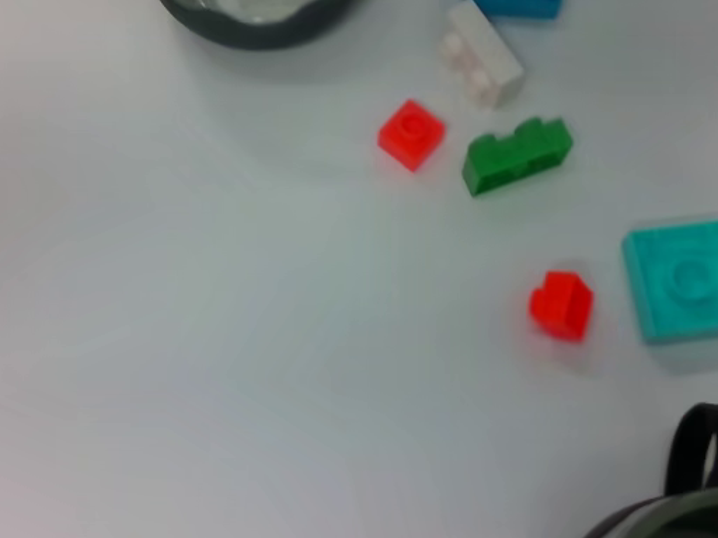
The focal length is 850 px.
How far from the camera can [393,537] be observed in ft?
0.803

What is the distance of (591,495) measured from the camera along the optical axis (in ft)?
0.819

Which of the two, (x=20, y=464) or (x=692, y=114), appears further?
(x=692, y=114)

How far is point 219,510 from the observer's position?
0.807 feet

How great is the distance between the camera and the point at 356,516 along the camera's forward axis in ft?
0.808

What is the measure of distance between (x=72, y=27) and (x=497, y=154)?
0.154 m

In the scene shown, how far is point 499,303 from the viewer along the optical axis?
26.8 centimetres

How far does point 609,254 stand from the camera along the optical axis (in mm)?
273

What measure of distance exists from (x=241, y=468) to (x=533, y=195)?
0.417 ft

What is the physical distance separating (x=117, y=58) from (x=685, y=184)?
0.642ft

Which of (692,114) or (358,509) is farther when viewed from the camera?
(692,114)

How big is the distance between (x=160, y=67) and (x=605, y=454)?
19.2 cm

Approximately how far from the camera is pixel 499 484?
250 mm

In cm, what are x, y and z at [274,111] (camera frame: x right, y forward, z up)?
(-2.9, 28.8, 5.4)

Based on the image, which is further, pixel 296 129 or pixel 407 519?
pixel 296 129

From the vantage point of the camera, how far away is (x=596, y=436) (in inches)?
10.04

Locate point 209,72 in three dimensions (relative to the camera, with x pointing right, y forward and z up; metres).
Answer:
(-0.051, 0.293, 0.068)

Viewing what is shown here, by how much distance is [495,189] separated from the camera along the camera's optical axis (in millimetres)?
280

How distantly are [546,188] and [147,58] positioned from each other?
143mm

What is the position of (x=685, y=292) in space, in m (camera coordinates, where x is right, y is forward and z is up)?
(0.098, 0.258, -0.007)

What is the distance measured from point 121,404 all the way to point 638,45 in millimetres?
210
